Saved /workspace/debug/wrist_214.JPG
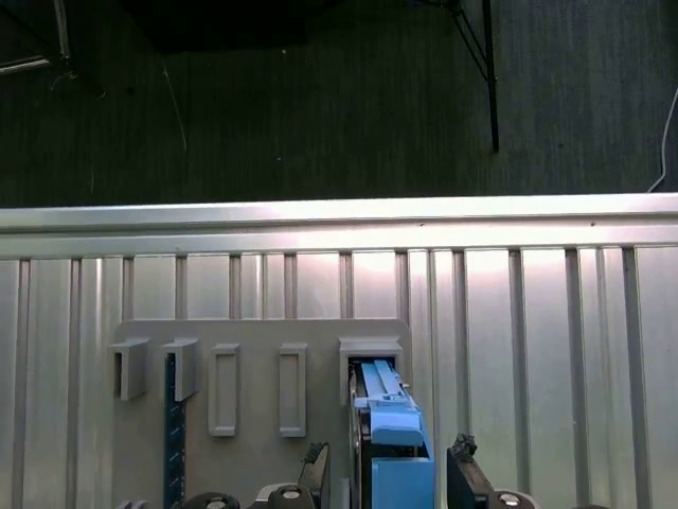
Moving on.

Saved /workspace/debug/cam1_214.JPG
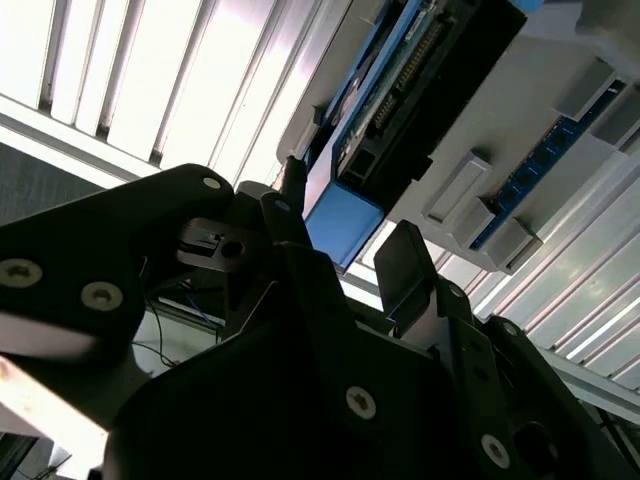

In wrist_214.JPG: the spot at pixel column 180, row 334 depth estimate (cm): 28.8
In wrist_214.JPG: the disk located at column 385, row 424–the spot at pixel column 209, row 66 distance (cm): 117.8
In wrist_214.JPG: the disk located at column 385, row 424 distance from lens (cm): 14.2
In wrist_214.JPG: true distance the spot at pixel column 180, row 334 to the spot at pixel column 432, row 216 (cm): 19.4
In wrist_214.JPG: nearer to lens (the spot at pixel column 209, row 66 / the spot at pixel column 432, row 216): spot at pixel column 432, row 216
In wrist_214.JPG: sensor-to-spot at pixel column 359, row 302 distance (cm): 29.3
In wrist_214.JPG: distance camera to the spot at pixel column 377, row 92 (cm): 109.2
